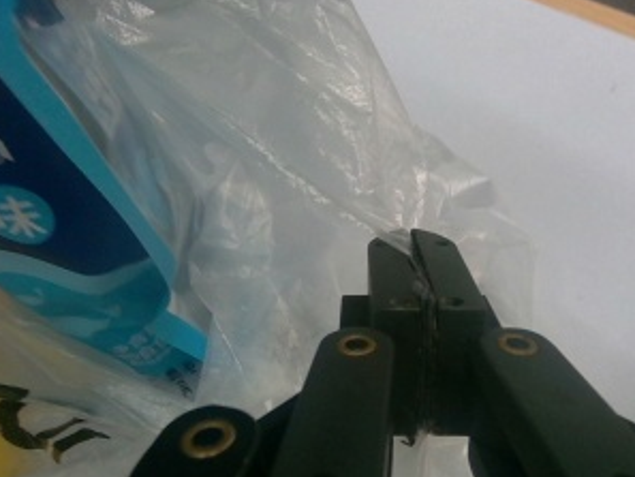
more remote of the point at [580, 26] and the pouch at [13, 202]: point at [580, 26]
